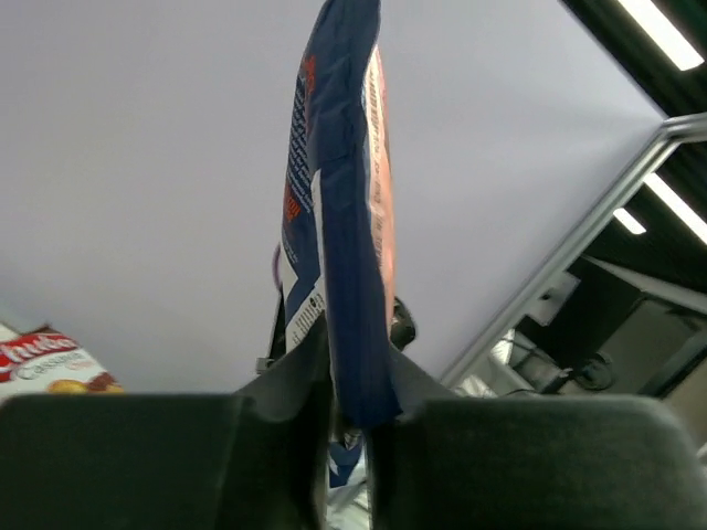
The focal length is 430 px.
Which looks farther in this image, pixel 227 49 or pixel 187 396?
pixel 227 49

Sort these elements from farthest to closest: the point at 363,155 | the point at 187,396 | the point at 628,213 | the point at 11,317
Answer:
1. the point at 628,213
2. the point at 11,317
3. the point at 363,155
4. the point at 187,396

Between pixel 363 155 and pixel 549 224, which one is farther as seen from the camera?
pixel 549 224

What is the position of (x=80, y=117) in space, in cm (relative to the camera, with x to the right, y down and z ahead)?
(-43.1, -23.8, 66.8)

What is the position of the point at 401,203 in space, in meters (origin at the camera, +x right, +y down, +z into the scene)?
(0.081, -0.114, 0.753)

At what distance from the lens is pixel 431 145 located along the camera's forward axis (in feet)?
2.413

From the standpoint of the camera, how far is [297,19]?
2.176 feet

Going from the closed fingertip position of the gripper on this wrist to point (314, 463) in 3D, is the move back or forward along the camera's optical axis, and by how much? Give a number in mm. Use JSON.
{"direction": "back", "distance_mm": 72}

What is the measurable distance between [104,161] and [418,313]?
1.936ft

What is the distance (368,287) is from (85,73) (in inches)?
30.24

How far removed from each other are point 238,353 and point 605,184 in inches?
28.89

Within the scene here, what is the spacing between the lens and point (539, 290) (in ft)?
2.653

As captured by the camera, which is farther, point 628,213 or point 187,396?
point 628,213

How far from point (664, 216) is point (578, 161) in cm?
304.7

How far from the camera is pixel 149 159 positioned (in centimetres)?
68.8

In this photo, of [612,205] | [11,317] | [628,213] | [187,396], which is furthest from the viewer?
[628,213]

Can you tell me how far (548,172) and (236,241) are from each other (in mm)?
561

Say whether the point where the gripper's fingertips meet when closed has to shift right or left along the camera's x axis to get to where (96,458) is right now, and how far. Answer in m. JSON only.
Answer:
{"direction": "left", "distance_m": 0.017}

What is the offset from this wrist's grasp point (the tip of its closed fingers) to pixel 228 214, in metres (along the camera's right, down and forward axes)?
(-0.209, -0.110, 0.567)

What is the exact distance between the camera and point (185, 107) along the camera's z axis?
2.221 ft

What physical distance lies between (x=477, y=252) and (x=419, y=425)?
0.779 m

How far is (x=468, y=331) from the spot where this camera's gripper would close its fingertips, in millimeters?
715

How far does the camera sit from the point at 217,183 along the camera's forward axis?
2.311 feet

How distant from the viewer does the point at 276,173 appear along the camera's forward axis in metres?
0.709

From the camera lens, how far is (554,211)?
78.3 cm

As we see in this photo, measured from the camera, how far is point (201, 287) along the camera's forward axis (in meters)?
0.738

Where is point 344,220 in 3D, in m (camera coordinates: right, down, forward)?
(-0.002, -0.010, 0.087)
